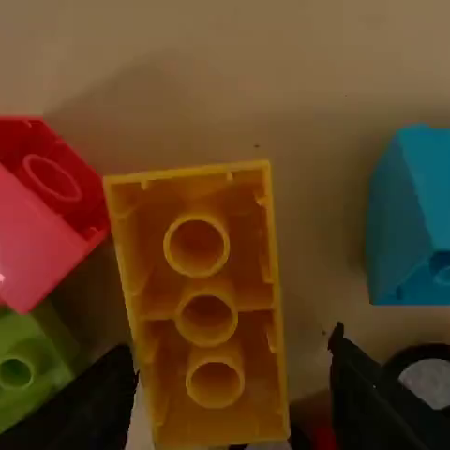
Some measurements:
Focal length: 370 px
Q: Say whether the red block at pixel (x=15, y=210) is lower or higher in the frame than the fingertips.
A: The red block at pixel (x=15, y=210) is higher in the frame.
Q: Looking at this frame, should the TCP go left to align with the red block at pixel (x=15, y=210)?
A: Yes
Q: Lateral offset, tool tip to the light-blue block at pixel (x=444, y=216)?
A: Close to 1.6 inches right.
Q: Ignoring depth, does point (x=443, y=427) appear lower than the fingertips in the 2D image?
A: Yes.
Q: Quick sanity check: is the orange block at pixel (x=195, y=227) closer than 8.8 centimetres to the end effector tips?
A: Yes
